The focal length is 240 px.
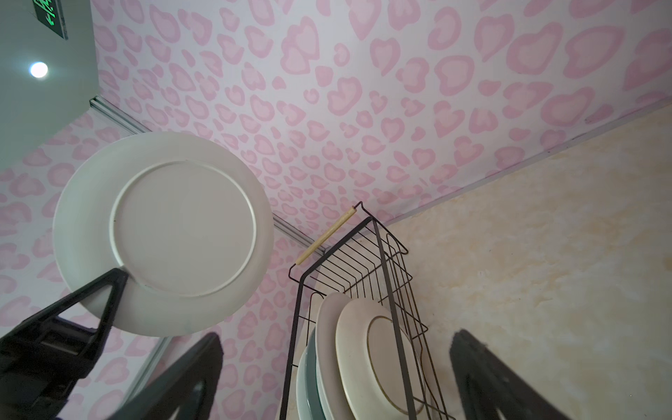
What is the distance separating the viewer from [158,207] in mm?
284

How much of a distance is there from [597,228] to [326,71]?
0.55 metres

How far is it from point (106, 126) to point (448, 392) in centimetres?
115.4

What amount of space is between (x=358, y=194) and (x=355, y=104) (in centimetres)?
28.5

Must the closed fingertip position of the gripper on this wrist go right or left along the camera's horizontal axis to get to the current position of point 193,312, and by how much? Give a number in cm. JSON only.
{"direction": "left", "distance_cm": 17.9}

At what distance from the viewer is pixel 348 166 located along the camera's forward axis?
0.70 meters

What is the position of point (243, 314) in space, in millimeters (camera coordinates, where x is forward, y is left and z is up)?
(845, 325, -345)

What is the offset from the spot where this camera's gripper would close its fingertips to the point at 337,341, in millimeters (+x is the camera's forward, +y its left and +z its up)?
(252, -7, -128)

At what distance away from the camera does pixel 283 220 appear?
1.02 metres

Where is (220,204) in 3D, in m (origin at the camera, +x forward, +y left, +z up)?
(0.332, 0.161, 0.009)

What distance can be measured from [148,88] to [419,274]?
912 millimetres

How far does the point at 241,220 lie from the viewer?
0.35 m

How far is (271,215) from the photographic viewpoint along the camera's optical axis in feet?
1.27

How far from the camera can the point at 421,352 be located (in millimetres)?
465

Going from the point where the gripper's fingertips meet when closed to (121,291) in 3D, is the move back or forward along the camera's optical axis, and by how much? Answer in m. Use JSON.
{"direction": "forward", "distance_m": 0.152}

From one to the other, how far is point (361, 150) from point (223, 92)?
40.5 centimetres

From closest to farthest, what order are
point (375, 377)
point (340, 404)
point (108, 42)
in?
point (340, 404) < point (375, 377) < point (108, 42)

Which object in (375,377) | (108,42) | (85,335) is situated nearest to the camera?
(85,335)

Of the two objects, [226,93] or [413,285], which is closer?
[413,285]

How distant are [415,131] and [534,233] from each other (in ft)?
1.00

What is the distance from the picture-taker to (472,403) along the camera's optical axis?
0.262 feet

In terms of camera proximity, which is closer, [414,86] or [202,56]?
[414,86]

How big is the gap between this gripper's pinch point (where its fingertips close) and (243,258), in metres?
0.28

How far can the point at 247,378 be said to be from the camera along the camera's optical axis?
31.11 inches

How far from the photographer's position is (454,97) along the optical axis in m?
0.48

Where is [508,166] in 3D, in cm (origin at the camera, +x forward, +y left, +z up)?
(55.5, -41.3, 9.9)

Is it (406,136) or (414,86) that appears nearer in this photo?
(414,86)
